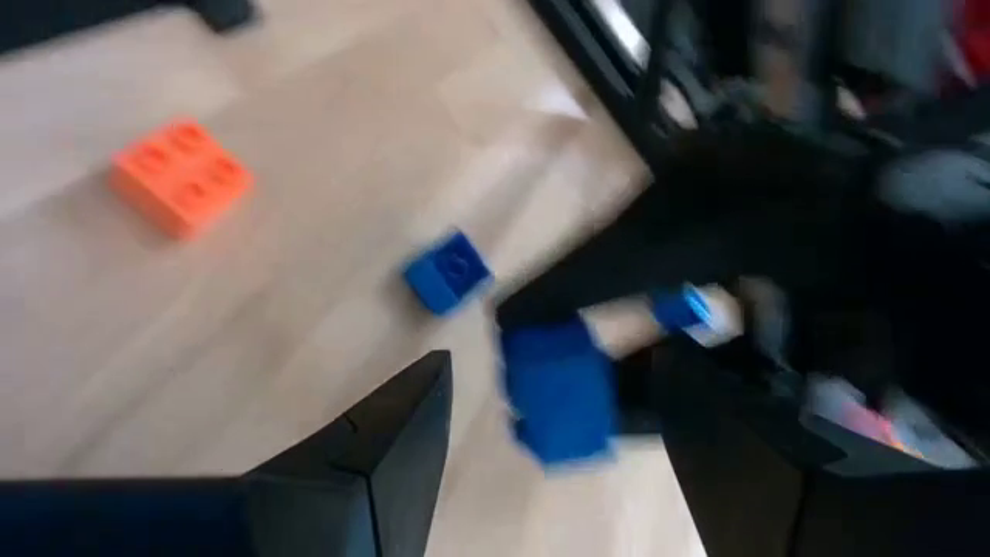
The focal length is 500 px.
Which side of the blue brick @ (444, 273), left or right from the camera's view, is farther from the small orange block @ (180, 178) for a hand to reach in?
right

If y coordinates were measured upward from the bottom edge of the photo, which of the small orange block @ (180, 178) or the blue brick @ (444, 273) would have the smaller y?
the blue brick

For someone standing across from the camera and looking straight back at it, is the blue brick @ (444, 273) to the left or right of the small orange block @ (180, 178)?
left

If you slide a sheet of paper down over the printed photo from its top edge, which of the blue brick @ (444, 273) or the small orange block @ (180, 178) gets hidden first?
the small orange block

